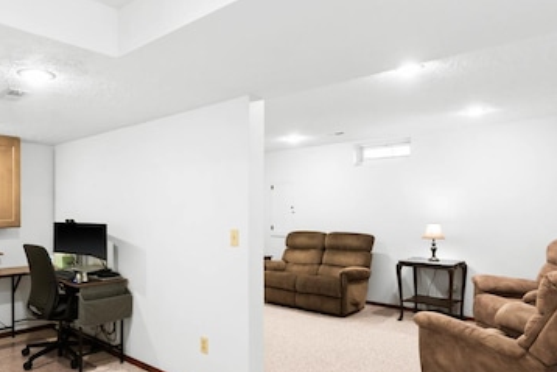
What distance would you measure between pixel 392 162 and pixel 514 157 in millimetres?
1372

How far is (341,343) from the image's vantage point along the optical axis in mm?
4484

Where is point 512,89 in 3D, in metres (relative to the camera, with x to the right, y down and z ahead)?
(1.91, -0.78, 4.20)

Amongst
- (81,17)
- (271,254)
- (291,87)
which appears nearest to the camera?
(81,17)

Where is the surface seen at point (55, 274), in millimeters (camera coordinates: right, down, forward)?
(-1970, 778, 3432)

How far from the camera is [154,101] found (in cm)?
312

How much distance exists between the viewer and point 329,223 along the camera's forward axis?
22.5 ft

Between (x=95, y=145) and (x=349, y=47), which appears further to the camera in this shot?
(x=95, y=145)

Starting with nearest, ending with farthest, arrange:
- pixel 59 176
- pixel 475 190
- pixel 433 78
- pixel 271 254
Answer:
pixel 433 78 → pixel 59 176 → pixel 475 190 → pixel 271 254

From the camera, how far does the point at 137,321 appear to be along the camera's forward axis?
3.62 m

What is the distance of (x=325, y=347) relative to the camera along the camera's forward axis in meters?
4.30

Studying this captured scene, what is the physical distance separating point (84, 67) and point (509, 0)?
6.66 feet

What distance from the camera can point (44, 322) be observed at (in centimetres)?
456

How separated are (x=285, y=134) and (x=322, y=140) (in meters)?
0.82

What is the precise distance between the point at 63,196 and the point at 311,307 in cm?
348

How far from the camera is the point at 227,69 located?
253cm

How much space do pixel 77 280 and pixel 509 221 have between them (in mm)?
4865

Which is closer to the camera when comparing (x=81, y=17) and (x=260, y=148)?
(x=81, y=17)

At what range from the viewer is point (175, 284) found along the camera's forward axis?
3358mm

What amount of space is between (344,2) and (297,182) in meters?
5.34

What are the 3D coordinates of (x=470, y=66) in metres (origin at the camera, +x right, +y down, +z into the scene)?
(1.31, -0.82, 3.47)

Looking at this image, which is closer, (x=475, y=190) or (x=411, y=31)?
(x=411, y=31)

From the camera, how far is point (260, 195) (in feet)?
10.2
